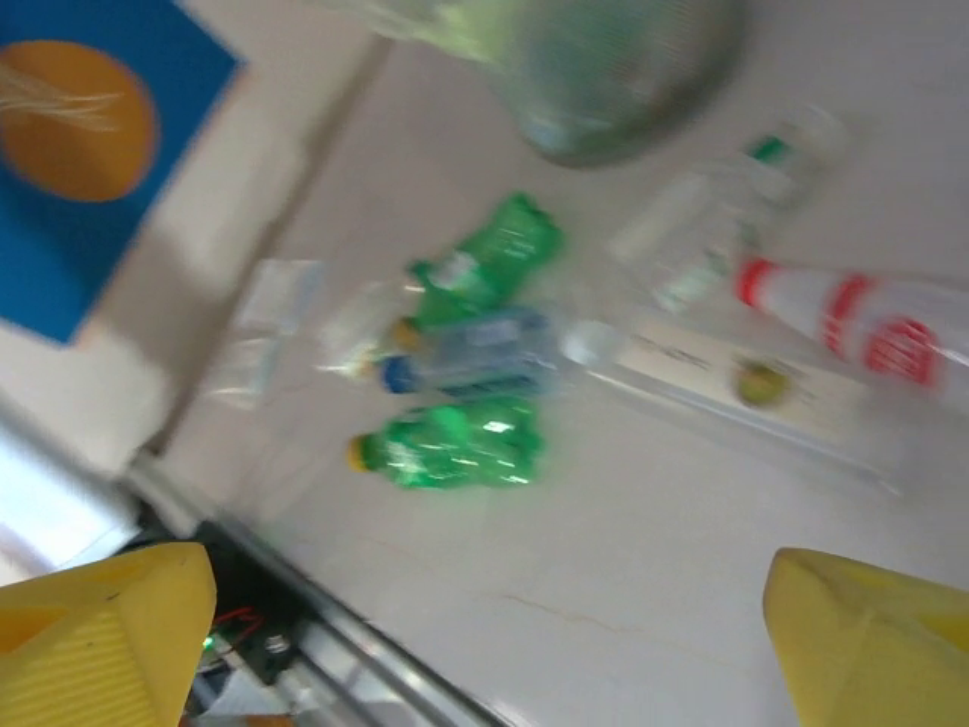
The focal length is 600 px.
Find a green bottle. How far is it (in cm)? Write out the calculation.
Location: (454, 444)
Endpoints: (446, 403), (448, 488)
Size in pixels = sqrt((448 - 446)^2 + (488 - 403)^2) = 85 px
True size ≈ 5.9 cm
Distance from the camera = focal length * true size / size in pixels = 600 * 5.9 / 85 = 41.6 cm
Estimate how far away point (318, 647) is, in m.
0.463
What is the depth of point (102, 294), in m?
0.685
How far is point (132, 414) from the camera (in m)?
0.737
